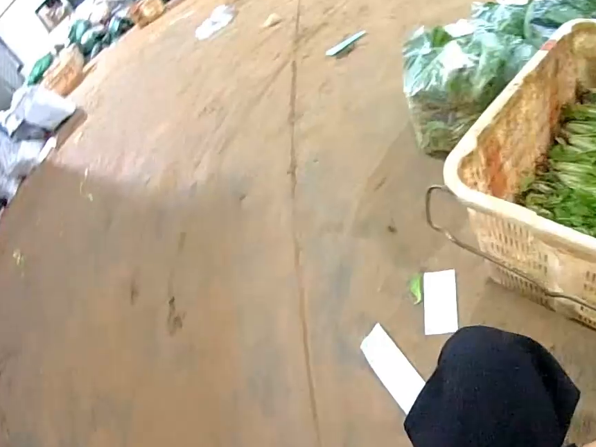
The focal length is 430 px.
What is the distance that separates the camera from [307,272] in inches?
44.21

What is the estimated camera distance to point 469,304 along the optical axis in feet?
2.845

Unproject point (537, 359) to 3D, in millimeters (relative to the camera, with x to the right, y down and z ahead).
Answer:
(254, 146, 389)

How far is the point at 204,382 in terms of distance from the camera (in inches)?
42.73

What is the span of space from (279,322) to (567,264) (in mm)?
716

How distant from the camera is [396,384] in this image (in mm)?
816

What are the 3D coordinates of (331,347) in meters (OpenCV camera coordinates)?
(0.073, 0.284, 0.954)

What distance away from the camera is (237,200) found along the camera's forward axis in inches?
57.48

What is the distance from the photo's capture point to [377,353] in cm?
88.4

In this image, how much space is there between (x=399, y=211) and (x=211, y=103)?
1414mm

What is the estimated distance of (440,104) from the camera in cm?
102.3

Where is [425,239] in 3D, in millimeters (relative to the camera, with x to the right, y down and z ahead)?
(314, 37, 1016)

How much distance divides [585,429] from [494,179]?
532 millimetres

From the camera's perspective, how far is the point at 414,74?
107.1 centimetres

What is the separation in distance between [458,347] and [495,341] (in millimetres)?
41

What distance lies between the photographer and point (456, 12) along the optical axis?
1658 millimetres
